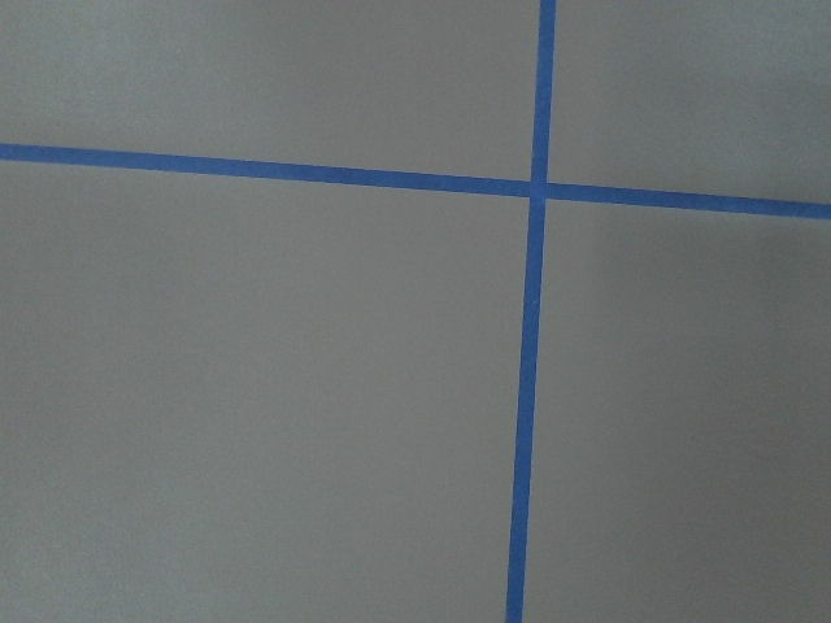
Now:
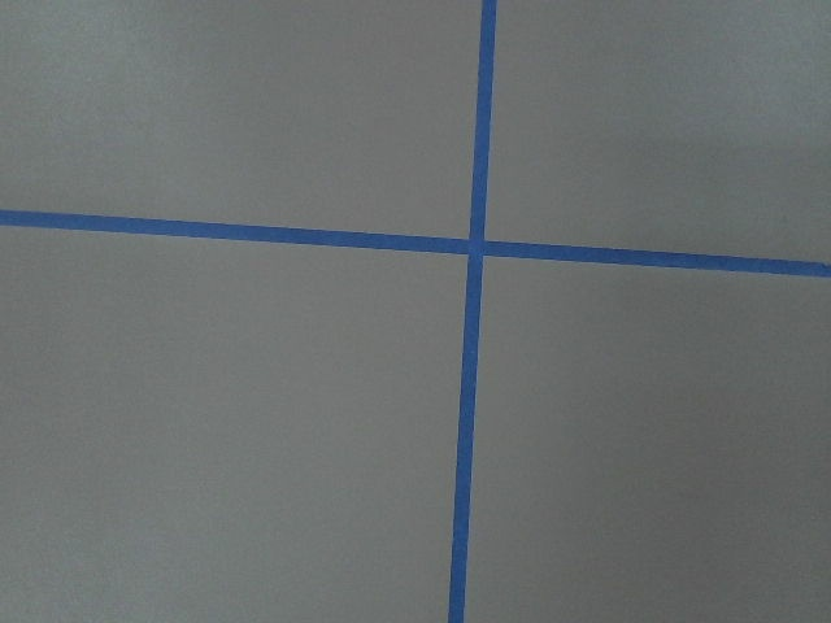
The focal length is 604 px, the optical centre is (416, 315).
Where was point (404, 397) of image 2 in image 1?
[460, 350]
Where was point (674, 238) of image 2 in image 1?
[749, 182]
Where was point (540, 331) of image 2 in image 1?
[607, 280]
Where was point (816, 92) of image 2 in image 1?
out of view
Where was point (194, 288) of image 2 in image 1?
[234, 231]
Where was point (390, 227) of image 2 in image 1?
[445, 168]
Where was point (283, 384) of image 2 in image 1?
[330, 335]
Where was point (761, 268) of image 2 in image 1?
out of view
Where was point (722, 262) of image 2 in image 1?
[800, 209]
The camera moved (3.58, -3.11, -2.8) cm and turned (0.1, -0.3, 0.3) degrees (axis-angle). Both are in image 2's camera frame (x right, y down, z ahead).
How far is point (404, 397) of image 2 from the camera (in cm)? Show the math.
Match in image 1: (460, 350)
Lens distortion: small
Corrected for the turn = (460, 350) rotated by (-0.1, 0.3, -0.3) degrees = (463, 351)
Parallax in x = 463 - 404 = 59 px
Pixels from centre = 463 - 416 = 47 px
Depth = (focal length × move right - pixels from centre × move ahead) / parallax = (604 × 3.58 - 47 × (-2.8)) / 59 = (2162.32 - (-131.6)) / 59 = 2293.92 / 59 = 38.9 cm
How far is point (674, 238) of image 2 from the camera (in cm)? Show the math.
Match in image 1: (749, 182)
Lens distortion: small
Corrected for the turn = (749, 182) rotated by (-0.1, 0.3, -0.3) degrees = (752, 181)
Parallax in x = 752 - 674 = 78 px
Pixels from centre = 752 - 416 = 336 px
Depth = (focal length × move right - pixels from centre × move ahead) / parallax = (604 × 3.58 - 336 × (-2.8)) / 78 = (2162.32 - (-940.8)) / 78 = 3103.12 / 78 = 39.8 cm
